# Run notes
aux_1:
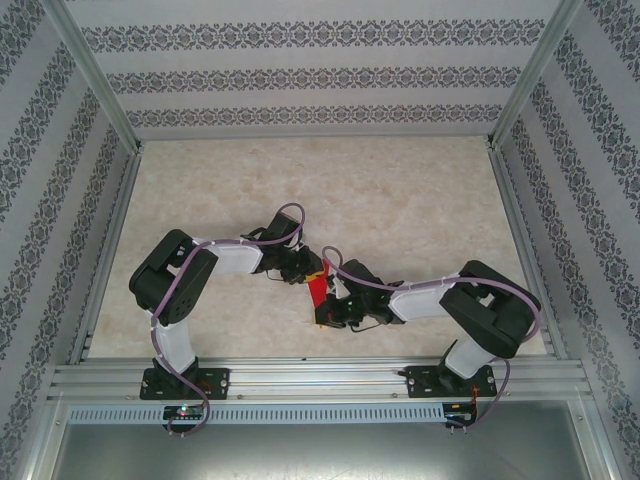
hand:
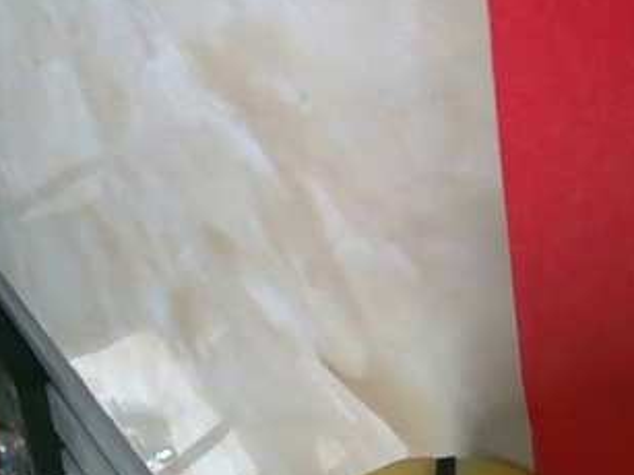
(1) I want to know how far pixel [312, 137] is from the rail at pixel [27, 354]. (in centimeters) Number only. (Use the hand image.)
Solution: 23.3
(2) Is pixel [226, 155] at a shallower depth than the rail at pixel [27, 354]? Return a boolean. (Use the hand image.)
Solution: True
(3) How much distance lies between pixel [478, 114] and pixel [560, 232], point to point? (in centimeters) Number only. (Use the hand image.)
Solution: 1.4
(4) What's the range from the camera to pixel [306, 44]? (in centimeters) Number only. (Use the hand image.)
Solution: 9.6
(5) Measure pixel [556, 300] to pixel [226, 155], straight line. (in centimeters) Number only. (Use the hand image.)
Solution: 6.4
